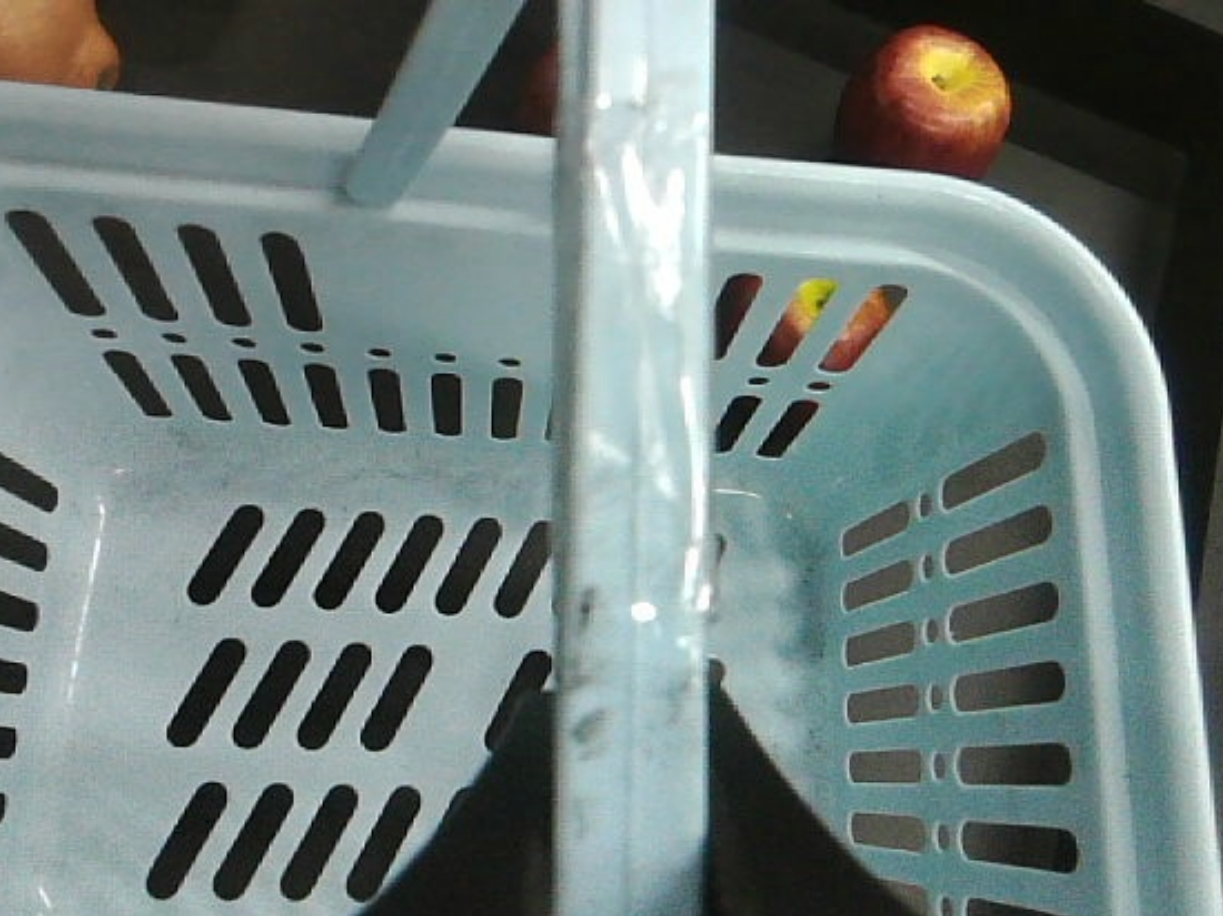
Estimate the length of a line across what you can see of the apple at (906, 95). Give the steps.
Actual size ~ 7.5 cm
Edge pixels: (846, 87), (1010, 109)
Size in pixels = sqrt((1010 - 846)**2 + (109 - 87)**2) = 165 px
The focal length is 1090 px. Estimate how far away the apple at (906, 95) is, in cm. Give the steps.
Depth = focal length * actual size / size in pixels = 1090 * 7.5 / 165 = 49.5 cm
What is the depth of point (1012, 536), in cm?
26.3
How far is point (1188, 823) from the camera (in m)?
0.202
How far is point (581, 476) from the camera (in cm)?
9.2
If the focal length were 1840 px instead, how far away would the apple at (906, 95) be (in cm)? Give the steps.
Depth = focal length * actual size / size in pixels = 1840 * 7.5 / 165 = 83.6 cm
